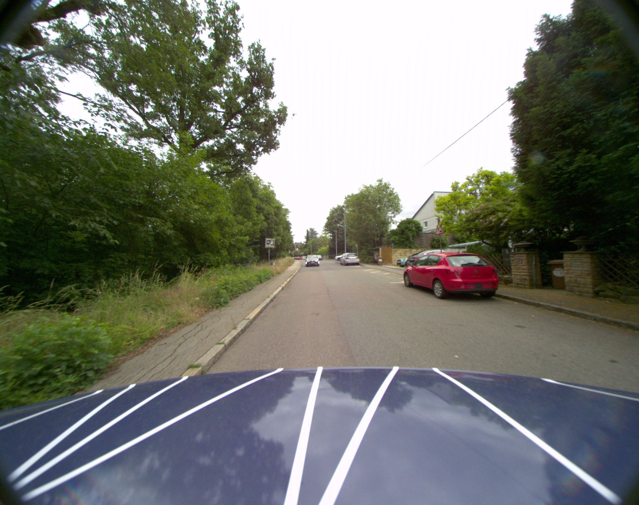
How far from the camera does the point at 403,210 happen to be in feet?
91.9

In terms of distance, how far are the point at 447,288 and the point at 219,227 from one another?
12.4m

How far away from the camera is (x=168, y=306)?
5.53 meters

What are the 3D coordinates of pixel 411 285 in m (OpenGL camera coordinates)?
(3.63, -1.22, -8.94)

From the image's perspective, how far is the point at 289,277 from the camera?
48.5 feet

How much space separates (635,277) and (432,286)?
178 inches

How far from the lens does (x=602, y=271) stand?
566cm

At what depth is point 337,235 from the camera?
210 ft

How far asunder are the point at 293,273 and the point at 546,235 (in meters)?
14.6

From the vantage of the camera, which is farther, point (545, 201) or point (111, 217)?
point (111, 217)

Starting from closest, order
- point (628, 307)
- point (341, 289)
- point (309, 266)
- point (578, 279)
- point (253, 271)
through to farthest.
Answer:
point (628, 307) < point (578, 279) < point (341, 289) < point (253, 271) < point (309, 266)

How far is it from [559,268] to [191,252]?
1504 centimetres

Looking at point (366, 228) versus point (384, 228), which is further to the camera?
point (366, 228)

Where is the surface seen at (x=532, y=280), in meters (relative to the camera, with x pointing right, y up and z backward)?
(6.91, -0.82, -7.31)

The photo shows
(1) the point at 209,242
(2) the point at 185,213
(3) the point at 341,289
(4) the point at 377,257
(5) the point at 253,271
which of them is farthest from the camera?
(4) the point at 377,257

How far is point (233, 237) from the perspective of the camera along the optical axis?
48.8 feet

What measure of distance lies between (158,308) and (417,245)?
23979mm

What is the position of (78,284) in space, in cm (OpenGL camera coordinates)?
(-692, -83, -640)

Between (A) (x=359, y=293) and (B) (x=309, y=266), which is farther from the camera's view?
(B) (x=309, y=266)

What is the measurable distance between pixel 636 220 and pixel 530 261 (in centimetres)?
276

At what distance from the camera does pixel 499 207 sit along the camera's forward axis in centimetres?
957

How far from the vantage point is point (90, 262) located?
24.3ft

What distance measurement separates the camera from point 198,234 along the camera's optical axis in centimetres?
1211
